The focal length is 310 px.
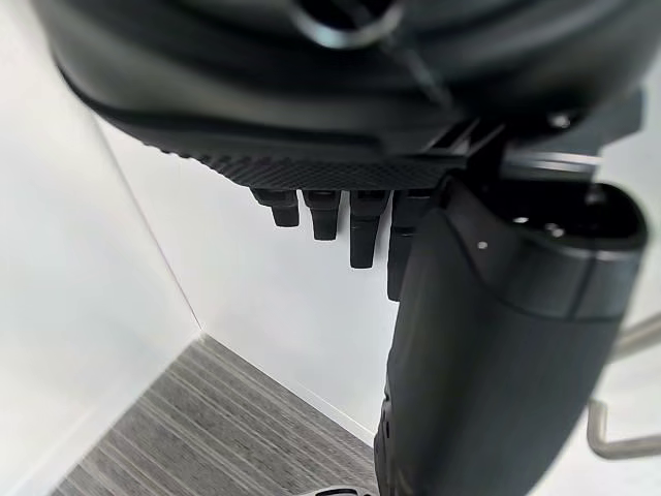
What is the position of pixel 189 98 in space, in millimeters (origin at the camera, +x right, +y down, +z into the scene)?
(-25, -27, 50)

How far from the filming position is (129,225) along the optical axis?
36.2cm

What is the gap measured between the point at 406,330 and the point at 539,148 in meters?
0.04

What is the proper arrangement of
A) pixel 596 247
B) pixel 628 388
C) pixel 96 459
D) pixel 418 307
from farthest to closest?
pixel 96 459
pixel 628 388
pixel 418 307
pixel 596 247

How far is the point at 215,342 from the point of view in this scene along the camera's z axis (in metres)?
0.65

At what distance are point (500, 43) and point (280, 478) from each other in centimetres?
66.2

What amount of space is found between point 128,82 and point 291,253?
0.19 m

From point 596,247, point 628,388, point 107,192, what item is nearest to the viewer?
point 596,247

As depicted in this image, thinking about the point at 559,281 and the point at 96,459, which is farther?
the point at 96,459

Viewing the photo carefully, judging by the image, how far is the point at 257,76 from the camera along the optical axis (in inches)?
1.79

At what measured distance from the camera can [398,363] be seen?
0.226 feet

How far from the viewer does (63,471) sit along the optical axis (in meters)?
0.49

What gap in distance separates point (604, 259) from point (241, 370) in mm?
670

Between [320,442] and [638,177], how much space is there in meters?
0.62

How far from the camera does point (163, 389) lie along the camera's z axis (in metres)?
0.59

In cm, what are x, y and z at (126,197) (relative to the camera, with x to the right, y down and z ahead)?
(-23.5, -7.2, 33.4)

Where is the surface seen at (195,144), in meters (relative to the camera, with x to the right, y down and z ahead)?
(-0.027, -0.022, 0.057)

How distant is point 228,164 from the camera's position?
6.5 centimetres

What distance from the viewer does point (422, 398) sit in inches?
2.38

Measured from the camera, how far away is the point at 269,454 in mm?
559

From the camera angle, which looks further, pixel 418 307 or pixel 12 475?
pixel 12 475

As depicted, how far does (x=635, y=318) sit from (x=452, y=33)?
148 millimetres
